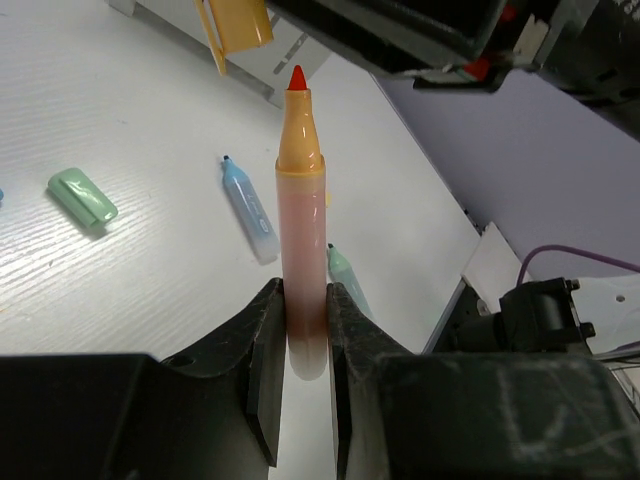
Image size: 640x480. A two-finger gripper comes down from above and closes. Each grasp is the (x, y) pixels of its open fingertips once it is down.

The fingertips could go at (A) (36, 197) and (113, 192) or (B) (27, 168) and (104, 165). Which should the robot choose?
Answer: A

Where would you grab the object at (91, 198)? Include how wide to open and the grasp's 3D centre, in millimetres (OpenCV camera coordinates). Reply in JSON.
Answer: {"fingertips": [[53, 218], [109, 187]], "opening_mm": 44, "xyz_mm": [-164, -29, 265]}

